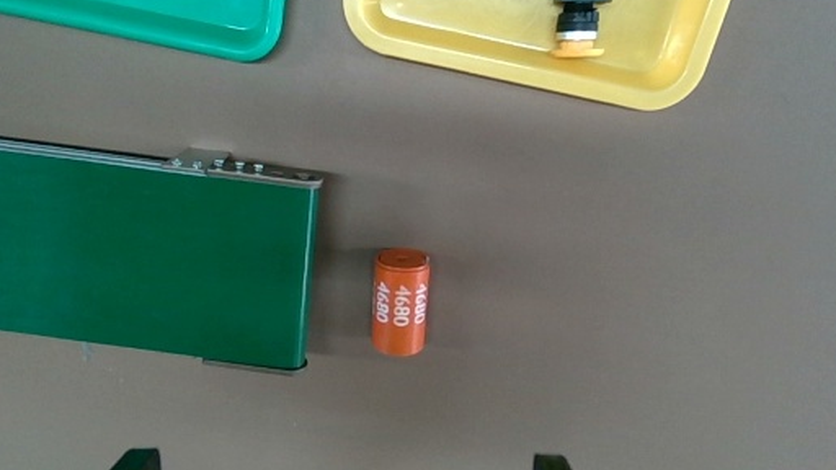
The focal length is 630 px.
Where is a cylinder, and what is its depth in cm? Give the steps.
Location: (402, 268)
Endpoints: (400, 248), (400, 356)
Size in pixels = 356 - 248 = 108 px
Physical size ~ 8.9 cm
Depth = focal length * physical size / size in pixels = 630 * 8.9 / 108 = 51.9 cm
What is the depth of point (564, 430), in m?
0.59
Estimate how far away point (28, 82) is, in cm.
50.5
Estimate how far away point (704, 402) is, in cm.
57.1
